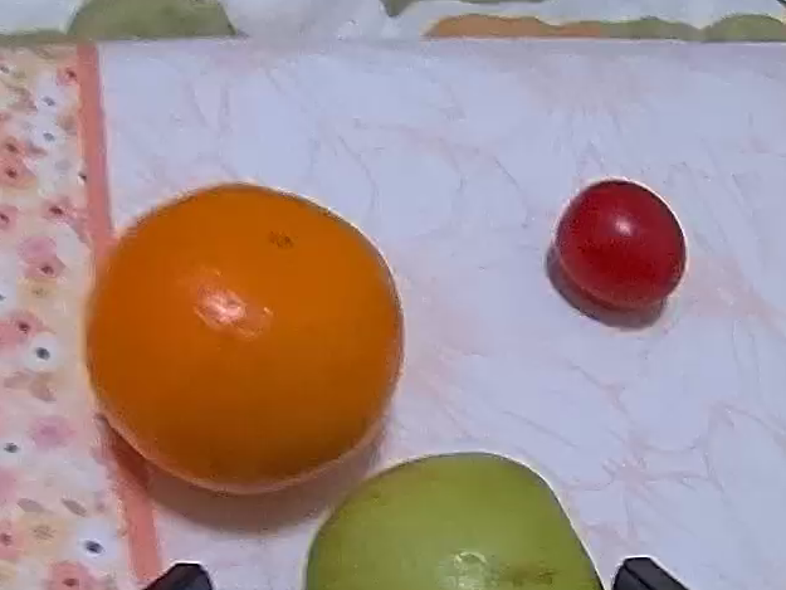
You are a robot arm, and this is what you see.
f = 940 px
Is a gripper opening of 3 cm too small to fit around the small orange @ x=240, y=323?
Options: Yes | No
Yes
Does the small orange @ x=240, y=323 need to be pushed right or left to be horizontally centred in the photo?
Options: left | right
right
